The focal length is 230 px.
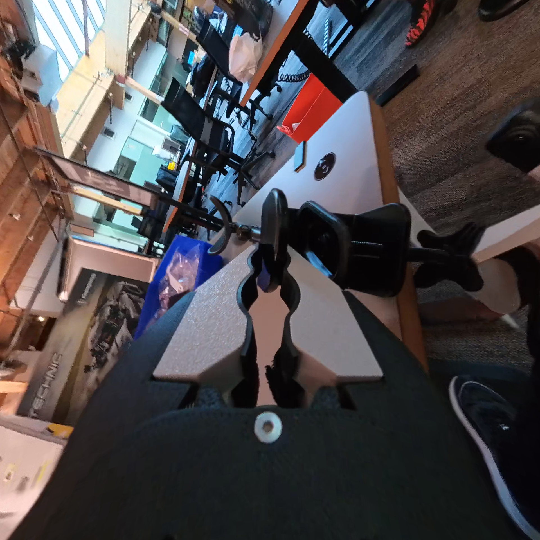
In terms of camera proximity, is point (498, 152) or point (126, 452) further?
point (498, 152)

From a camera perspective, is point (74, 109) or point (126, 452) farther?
point (74, 109)

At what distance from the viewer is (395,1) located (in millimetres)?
1440

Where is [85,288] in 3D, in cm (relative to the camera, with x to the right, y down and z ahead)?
(-45.2, 4.5, 55.6)

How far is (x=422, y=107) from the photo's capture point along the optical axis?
3.492 ft

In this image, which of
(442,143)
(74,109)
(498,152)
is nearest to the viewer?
(498,152)

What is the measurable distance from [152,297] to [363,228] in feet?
2.002

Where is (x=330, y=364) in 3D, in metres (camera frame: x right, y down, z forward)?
(0.017, 0.028, 0.066)

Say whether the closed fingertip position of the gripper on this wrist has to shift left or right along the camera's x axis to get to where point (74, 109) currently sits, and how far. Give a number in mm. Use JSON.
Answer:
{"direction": "left", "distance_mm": 4304}

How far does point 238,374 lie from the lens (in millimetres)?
72

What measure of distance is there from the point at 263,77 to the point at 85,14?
6581 millimetres

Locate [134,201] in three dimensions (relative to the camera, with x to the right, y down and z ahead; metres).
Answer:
(-0.548, -0.276, 0.917)

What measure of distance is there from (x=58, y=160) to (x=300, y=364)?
92.4cm

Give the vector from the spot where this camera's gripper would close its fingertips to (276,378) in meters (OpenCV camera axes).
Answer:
(0.007, 0.128, 0.084)

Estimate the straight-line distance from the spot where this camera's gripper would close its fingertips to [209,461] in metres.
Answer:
0.120

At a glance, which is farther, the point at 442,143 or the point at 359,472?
the point at 442,143

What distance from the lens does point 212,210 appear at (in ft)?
10.834

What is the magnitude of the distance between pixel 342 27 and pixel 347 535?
108.79 inches

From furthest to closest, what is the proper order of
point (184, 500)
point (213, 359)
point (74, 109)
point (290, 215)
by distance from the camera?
1. point (74, 109)
2. point (290, 215)
3. point (213, 359)
4. point (184, 500)

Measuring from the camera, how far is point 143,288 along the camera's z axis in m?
0.633

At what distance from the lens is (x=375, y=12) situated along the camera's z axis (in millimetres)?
1579

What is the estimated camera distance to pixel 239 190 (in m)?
2.603

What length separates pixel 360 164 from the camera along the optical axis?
225 mm

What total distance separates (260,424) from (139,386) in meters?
0.035

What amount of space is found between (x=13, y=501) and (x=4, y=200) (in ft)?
21.638

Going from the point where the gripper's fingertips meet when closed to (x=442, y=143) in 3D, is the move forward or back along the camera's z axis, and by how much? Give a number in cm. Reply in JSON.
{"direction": "forward", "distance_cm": 79.0}

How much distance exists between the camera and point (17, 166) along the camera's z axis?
15.511 ft
